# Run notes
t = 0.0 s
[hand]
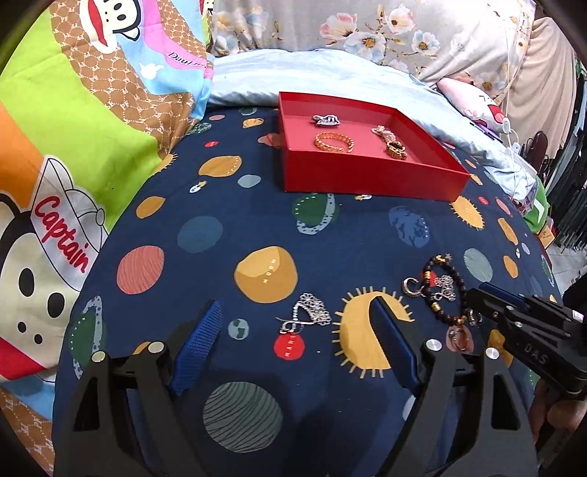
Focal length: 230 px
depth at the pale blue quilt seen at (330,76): 54.9 centimeters
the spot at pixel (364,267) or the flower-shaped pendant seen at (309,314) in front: The flower-shaped pendant seen at (309,314)
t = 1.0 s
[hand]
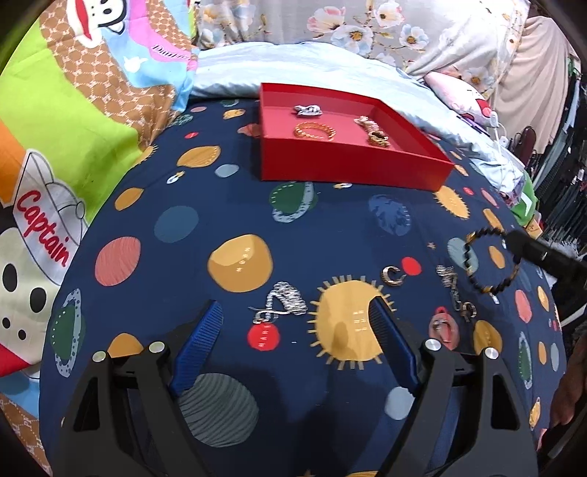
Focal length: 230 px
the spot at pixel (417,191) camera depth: 25.4 centimeters
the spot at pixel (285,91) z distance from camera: 34.2 centimeters
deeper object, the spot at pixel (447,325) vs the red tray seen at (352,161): The red tray seen at (352,161)
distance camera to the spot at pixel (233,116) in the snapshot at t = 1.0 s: 32.1 centimeters
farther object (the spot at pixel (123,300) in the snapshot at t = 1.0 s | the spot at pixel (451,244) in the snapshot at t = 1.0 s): The spot at pixel (451,244) in the snapshot at t = 1.0 s
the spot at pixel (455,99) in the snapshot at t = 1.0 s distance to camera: 72.0 centimeters
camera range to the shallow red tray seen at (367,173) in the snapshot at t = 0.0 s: 21.3 centimeters
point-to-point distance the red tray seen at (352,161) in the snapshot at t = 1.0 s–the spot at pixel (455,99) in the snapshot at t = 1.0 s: 105.8 centimeters
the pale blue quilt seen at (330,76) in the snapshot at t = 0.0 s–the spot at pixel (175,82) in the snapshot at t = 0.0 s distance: 45.8 centimeters
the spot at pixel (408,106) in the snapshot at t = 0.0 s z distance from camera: 47.1 centimeters
